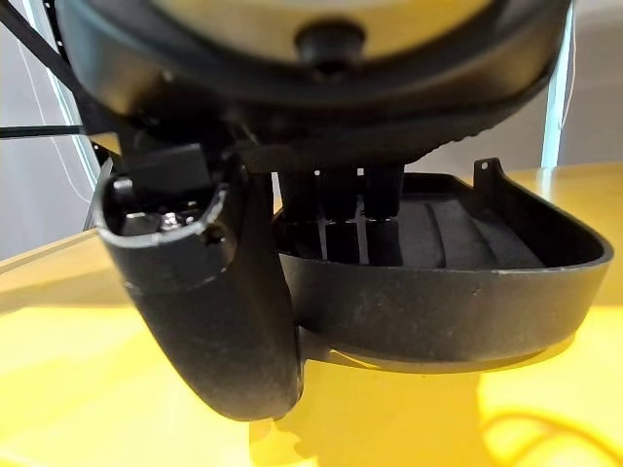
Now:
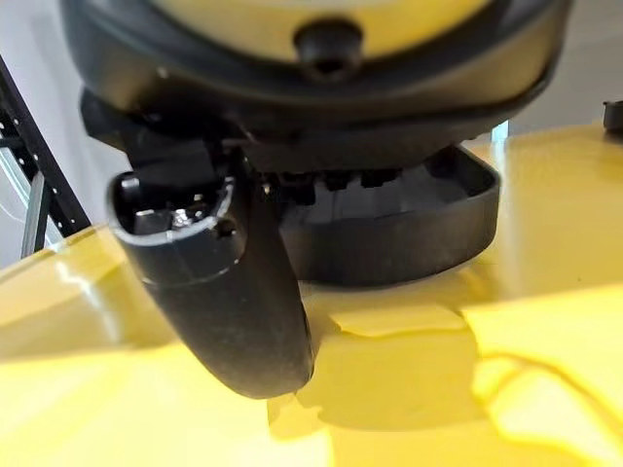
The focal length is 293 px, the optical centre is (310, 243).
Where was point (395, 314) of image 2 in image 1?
hidden
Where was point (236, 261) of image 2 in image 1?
on the gripper
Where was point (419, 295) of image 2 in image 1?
hidden
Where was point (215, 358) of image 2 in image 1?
on the gripper
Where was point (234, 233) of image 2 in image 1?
on the gripper
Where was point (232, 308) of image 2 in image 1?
on the gripper
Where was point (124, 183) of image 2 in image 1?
on the gripper
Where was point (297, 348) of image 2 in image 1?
on the gripper
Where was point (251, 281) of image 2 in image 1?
on the gripper
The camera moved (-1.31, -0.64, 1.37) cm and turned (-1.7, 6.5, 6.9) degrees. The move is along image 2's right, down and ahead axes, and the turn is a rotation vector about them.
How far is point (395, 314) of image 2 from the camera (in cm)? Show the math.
Match in image 1: hidden, so can't triangulate
Estimated depth ~ 13.0 cm
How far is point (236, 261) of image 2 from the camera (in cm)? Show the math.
Match in image 1: it moves with the camera, so can't triangulate
Estimated depth ~ 5.8 cm
